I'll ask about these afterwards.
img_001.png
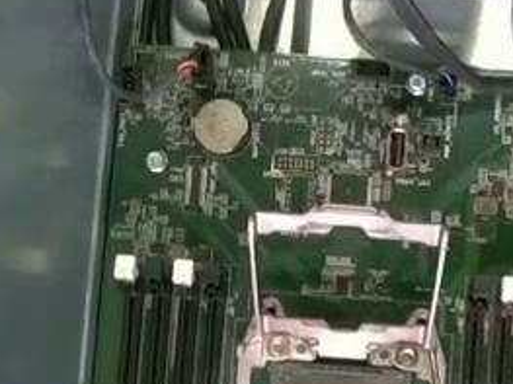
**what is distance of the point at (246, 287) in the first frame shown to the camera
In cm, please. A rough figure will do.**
Approximately 29 cm

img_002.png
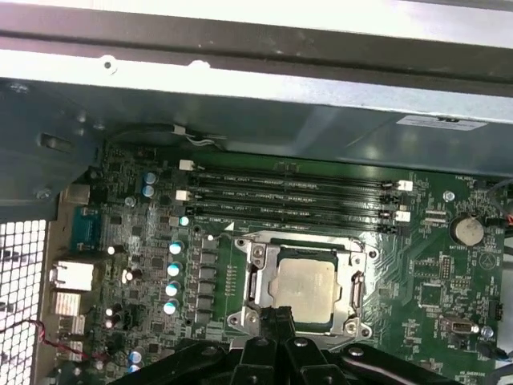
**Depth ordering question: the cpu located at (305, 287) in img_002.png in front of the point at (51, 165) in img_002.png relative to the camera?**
No

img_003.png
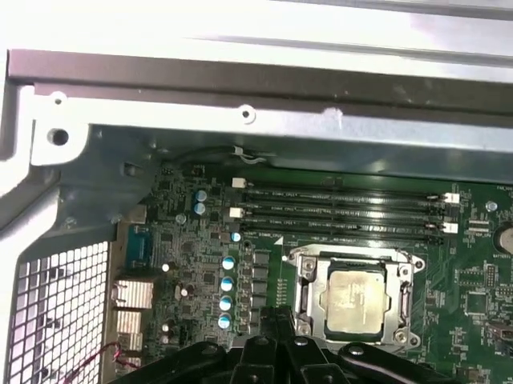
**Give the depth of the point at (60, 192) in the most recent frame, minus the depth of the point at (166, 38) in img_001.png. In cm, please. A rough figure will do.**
-22 cm

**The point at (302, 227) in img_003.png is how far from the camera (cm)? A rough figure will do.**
Approximately 23 cm

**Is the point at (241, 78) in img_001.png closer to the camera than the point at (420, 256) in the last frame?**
No

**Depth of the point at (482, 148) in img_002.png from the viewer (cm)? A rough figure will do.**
Approximately 15 cm

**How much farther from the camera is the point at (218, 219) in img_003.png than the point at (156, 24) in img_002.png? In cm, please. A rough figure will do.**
15 cm

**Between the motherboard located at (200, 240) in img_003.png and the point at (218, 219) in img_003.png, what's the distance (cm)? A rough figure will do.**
Approximately 2 cm

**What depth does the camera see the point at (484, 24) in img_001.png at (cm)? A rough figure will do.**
Approximately 30 cm

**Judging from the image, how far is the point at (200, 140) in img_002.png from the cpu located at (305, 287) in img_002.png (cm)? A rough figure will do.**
Approximately 12 cm

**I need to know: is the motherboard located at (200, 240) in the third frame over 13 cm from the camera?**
Yes

